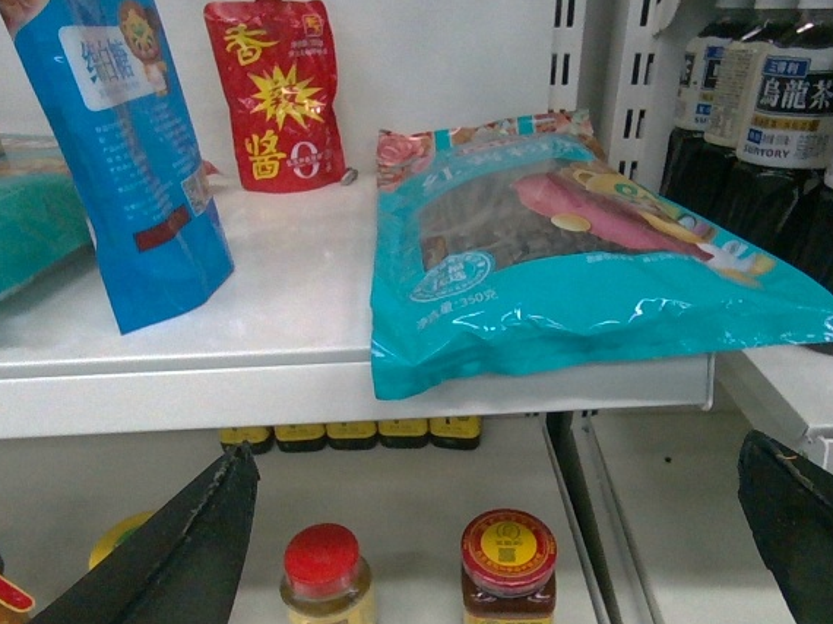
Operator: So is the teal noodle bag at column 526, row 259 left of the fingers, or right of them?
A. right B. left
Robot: A
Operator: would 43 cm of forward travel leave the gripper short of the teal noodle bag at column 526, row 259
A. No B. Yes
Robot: A
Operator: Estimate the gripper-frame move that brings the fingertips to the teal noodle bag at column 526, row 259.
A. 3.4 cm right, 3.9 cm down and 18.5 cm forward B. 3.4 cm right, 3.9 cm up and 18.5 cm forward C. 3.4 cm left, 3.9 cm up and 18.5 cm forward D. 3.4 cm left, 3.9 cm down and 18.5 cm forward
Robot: A
